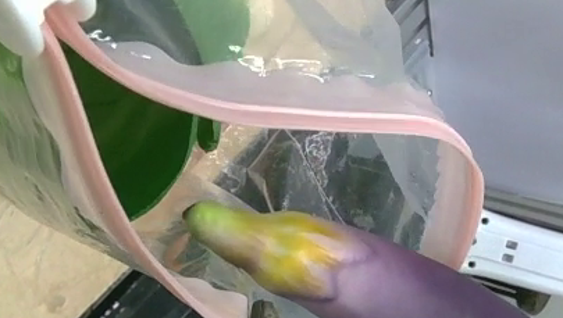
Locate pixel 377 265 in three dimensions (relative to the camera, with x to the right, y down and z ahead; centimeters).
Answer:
(2.8, 3.2, 17.5)

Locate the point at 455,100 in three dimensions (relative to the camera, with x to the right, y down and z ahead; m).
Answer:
(0.217, -0.072, 0.759)

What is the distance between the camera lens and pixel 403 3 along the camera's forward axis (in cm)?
66.6

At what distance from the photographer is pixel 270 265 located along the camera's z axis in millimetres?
164

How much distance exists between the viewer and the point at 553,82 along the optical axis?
66.2 cm

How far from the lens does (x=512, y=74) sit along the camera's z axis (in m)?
0.688

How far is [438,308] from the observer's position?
184 millimetres

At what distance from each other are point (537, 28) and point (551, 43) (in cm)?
2.2

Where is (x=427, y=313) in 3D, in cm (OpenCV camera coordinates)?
(4.5, 4.8, 18.2)

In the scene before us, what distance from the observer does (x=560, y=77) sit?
2.143 feet

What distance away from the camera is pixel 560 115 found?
68.2cm

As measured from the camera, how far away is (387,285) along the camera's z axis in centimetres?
17.6

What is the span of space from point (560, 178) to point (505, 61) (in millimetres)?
170

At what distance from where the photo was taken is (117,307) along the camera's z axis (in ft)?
1.429
